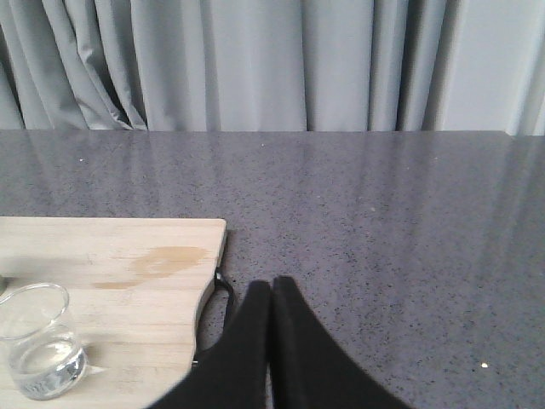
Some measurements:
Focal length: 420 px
Seen from the camera, the point at <415, 262> lies further off than the point at <260, 374> by about 360 millimeters.
The nearer to the camera, of the point at <360, 262> and the point at <232, 371>, is the point at <232, 371>.
The point at <111, 110> has a depth from the camera of 750 millimeters.
